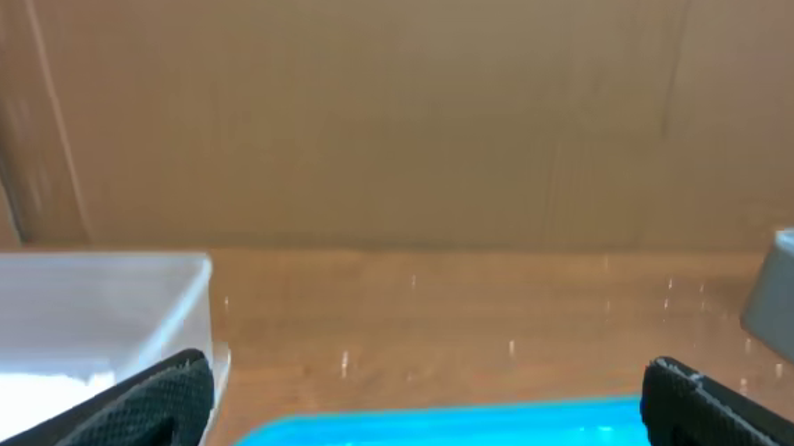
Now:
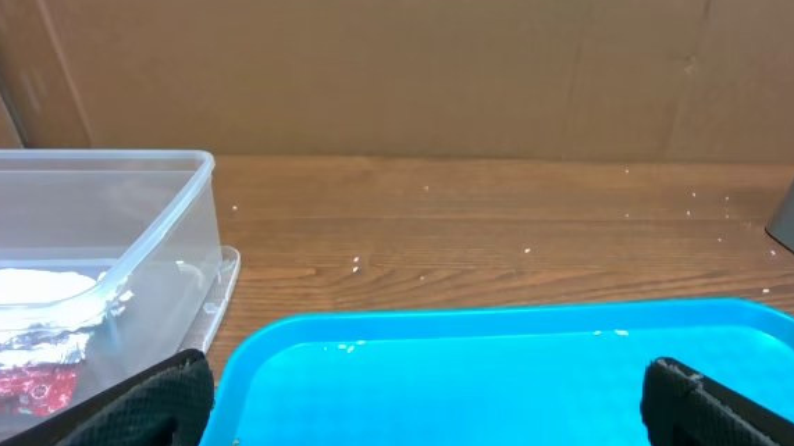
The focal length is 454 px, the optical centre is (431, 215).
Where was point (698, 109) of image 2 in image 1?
[667, 203]
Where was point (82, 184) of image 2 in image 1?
[82, 287]
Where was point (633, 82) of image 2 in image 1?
[605, 180]
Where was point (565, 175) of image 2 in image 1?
[547, 267]
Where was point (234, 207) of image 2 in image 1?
[225, 301]
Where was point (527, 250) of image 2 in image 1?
[513, 346]
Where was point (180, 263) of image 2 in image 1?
hidden
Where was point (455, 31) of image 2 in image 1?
[440, 136]
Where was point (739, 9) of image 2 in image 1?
[693, 116]
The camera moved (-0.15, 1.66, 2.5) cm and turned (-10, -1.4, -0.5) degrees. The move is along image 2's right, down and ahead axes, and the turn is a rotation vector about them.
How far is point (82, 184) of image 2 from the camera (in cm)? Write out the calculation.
In image 1: (82, 287)
Lens distortion: small
Without the rotation = (82, 287) rotated by (10, 1.4, 0.5) degrees = (103, 204)
Disparity in x = 103 − 82 = 21 px
Pixels from centre = 103 − 431 = -328 px
Depth = (focal length × move right − pixels from centre × move ahead) / disparity = (454 × (-0.15) − (-328) × 2.5) / 21 = (-68.1 − (-820)) / 21 = 751.9 / 21 = 35.8 cm
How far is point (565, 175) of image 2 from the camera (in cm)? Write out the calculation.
In image 1: (547, 267)
Lens distortion: small
Without the rotation = (547, 267) rotated by (10, 1.4, 0.5) degrees = (558, 189)
Disparity in y = 189 − 175 = 14 px
Pixels from centre = 189 − 215 = -26 px
Depth = (focal length × move down − pixels from centre × move ahead) / disparity = (454 × 1.66 − (-26) × 2.5) / 14 = (753.64 − (-65)) / 14 = 818.64 / 14 = 58.5 cm
